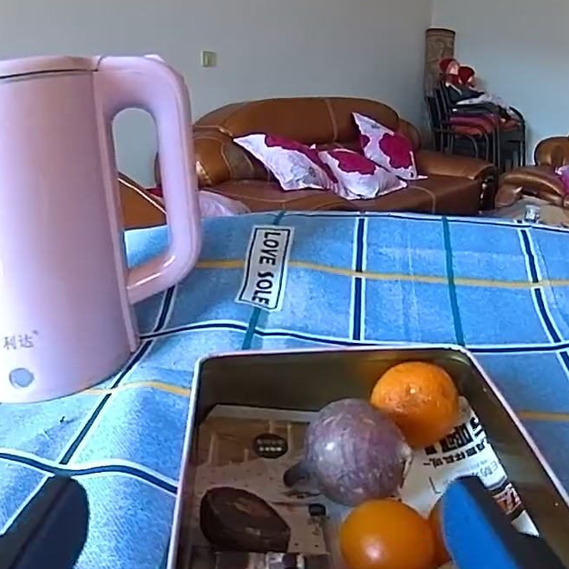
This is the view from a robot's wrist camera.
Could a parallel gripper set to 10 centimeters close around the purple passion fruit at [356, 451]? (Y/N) Y
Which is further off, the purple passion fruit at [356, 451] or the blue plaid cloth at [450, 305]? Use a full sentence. Seen from the camera, of the purple passion fruit at [356, 451] and the blue plaid cloth at [450, 305] the further one is the blue plaid cloth.
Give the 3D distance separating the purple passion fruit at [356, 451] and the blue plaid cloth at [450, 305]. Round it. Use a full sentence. The distance separating the purple passion fruit at [356, 451] and the blue plaid cloth at [450, 305] is roughly 23 centimeters.
